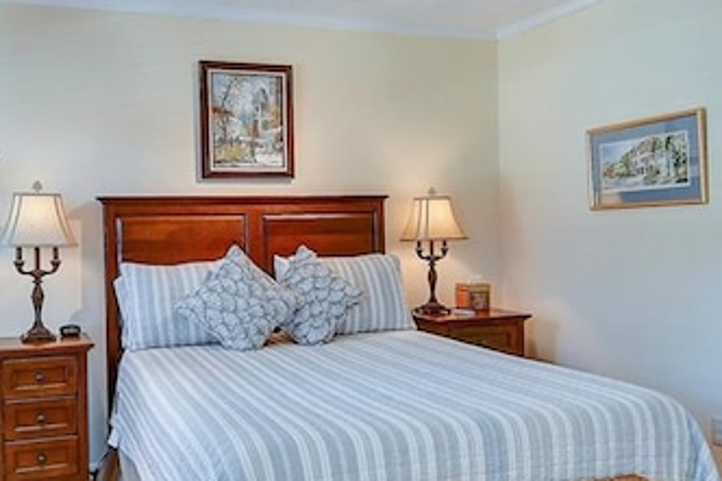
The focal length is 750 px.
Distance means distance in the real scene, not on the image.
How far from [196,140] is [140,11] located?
74 cm

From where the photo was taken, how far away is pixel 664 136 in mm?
3772

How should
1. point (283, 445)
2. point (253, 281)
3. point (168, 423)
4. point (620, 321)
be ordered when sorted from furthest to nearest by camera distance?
1. point (620, 321)
2. point (253, 281)
3. point (168, 423)
4. point (283, 445)

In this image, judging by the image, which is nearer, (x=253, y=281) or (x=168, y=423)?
(x=168, y=423)

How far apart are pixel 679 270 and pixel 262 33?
2498 millimetres

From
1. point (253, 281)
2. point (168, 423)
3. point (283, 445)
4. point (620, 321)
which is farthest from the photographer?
point (620, 321)

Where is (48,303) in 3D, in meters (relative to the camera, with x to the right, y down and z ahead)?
(-1.60, 0.32, 3.71)

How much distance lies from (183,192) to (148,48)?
793 millimetres

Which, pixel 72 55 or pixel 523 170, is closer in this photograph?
pixel 72 55

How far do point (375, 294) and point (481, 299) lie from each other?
2.95 feet

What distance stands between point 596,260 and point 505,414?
7.22 feet

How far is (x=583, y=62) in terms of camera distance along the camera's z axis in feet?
14.0

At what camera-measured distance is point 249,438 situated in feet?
6.44

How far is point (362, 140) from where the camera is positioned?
449 cm

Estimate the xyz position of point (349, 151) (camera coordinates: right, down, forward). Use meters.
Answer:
(-0.08, -0.53, 4.46)

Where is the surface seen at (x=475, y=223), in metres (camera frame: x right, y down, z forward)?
(0.71, -0.11, 4.87)

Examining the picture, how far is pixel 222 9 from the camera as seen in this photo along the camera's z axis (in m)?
4.04

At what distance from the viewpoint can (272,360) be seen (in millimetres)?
3069

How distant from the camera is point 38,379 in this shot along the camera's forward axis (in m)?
3.32

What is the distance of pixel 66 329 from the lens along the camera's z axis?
140 inches

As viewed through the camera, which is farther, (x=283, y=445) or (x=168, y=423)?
(x=168, y=423)

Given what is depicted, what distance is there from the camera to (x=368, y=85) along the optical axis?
4.50 m

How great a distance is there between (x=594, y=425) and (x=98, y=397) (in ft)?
8.40
